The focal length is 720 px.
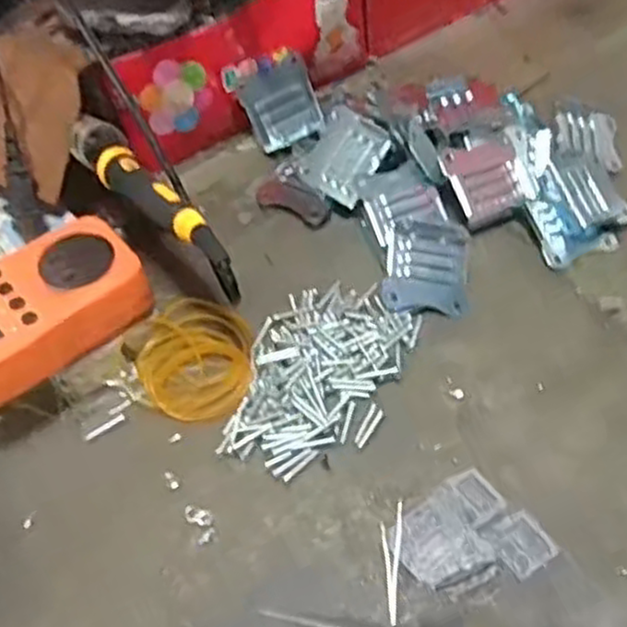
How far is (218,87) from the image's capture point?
22.20 inches

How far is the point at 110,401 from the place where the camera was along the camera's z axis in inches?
17.90

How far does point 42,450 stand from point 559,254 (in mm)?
348

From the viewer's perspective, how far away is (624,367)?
43.0cm

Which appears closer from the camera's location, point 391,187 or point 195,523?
point 195,523

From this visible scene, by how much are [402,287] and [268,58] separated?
208 millimetres

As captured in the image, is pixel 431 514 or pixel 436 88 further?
pixel 436 88

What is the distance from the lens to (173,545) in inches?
15.43

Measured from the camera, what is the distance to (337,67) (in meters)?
0.615

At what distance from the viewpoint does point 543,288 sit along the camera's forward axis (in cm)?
47.0

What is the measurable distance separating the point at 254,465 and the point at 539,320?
19.8 centimetres

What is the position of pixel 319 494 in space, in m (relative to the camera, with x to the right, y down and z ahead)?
(0.004, 0.105, 0.404)

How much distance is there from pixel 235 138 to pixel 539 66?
24.7 cm

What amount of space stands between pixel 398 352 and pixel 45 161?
25.1cm

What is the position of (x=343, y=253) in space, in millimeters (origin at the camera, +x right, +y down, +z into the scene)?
(23, -36, 519)

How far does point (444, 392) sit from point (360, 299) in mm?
87

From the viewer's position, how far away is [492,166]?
20.21 inches

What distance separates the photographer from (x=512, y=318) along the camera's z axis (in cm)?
45.7

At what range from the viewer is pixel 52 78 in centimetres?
51.2

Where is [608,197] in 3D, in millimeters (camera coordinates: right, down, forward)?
(200, -74, 500)
